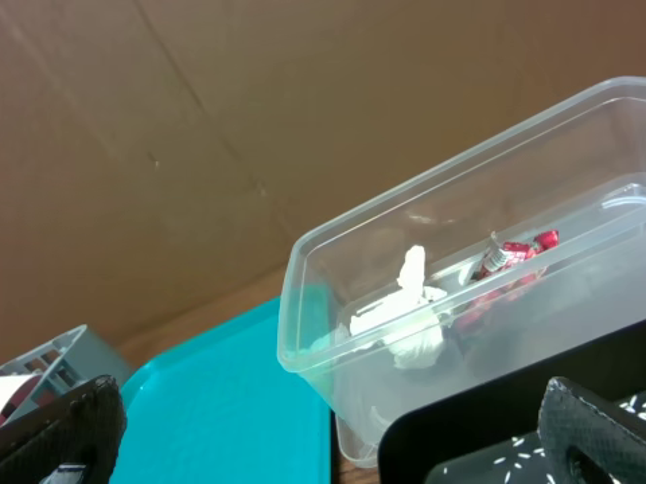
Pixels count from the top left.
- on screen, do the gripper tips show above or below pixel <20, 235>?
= below
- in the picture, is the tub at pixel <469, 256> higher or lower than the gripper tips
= higher
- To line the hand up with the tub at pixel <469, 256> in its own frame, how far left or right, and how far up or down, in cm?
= right: 13.2, then down: 11.8
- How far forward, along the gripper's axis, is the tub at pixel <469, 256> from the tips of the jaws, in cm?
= 30.7
